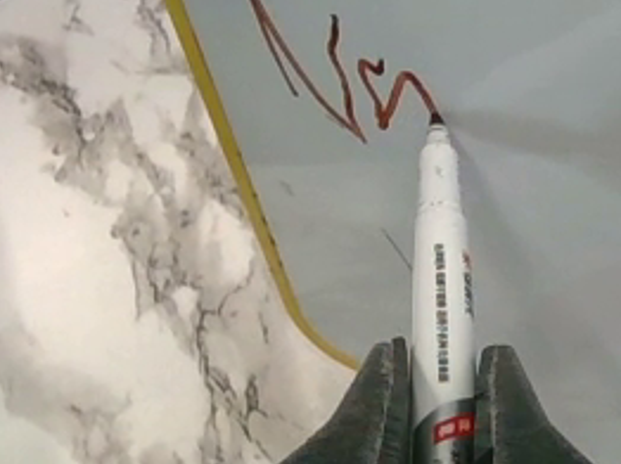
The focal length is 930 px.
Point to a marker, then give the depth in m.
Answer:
(434, 245), 0.156 m

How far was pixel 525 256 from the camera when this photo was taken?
20.7 cm

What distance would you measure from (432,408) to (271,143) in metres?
0.125

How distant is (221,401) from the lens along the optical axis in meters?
0.341

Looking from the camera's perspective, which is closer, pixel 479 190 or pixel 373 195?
pixel 479 190

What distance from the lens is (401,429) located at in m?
0.111

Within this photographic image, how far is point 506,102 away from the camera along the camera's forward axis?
6.88 inches

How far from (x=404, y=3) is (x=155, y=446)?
21.5 centimetres

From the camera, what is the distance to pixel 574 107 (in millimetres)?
165

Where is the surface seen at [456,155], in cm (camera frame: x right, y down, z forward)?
(2.8, -1.5, 17.8)

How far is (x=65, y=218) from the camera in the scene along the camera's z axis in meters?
0.414

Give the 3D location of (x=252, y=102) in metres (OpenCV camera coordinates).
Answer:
(-0.013, -0.031, 0.232)

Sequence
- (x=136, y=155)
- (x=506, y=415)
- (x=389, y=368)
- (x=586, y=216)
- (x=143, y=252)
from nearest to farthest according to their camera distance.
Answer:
1. (x=506, y=415)
2. (x=389, y=368)
3. (x=586, y=216)
4. (x=143, y=252)
5. (x=136, y=155)

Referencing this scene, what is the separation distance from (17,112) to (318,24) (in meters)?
0.296

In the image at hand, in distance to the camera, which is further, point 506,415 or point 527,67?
point 527,67

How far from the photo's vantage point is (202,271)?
37.5 cm

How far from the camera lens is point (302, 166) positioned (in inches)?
9.39

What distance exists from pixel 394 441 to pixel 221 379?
24.6 centimetres
